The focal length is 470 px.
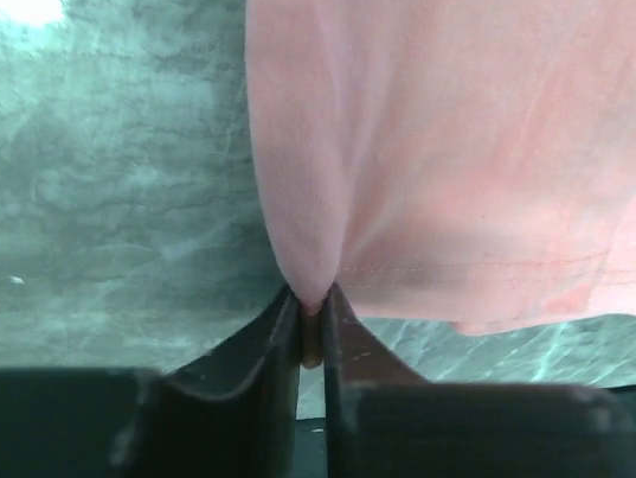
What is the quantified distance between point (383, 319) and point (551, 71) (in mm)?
98

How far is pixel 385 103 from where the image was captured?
116mm

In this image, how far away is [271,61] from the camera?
103 mm

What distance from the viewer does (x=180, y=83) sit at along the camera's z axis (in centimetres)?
10.3

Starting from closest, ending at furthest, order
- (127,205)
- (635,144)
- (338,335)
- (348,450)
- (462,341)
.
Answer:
(348,450) < (338,335) < (127,205) < (635,144) < (462,341)

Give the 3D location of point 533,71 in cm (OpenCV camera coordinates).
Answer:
(5.7, -4.4, 11.9)

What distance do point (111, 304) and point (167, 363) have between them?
0.03m

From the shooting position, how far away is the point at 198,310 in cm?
14.7

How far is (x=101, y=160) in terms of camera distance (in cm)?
10.9

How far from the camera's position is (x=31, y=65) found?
0.09 m

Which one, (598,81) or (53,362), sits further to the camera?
(53,362)

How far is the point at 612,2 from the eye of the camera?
4.44 inches

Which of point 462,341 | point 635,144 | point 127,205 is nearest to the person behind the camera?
point 127,205

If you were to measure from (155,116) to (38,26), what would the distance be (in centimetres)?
2.7

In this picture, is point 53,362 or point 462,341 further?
point 462,341

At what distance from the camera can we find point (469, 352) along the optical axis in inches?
8.04

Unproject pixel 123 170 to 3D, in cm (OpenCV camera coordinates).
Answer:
(-4.7, -1.6, 11.2)

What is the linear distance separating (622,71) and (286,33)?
3.72 inches

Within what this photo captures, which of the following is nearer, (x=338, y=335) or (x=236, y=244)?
(x=338, y=335)

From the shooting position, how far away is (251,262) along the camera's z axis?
0.14 meters

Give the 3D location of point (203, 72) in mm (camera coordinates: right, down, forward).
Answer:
(-25, -37, 102)

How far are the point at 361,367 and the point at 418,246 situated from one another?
0.07 m

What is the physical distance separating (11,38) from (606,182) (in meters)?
0.17
